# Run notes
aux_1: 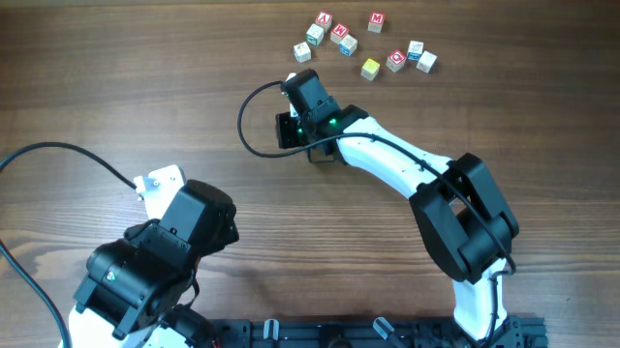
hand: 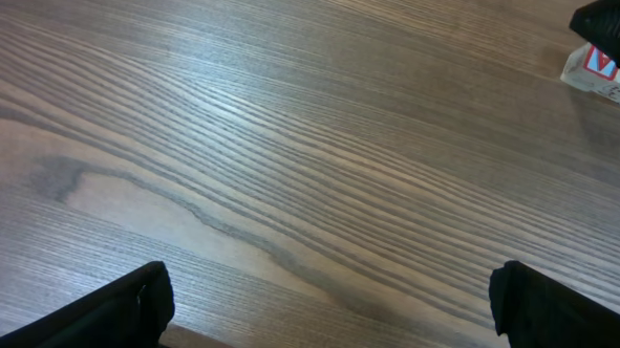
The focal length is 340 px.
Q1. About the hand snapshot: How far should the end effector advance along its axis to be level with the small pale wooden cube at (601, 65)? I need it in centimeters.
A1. 23.7 centimeters

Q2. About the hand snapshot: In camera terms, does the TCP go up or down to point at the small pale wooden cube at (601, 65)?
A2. up

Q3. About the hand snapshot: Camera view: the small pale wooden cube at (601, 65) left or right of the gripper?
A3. right

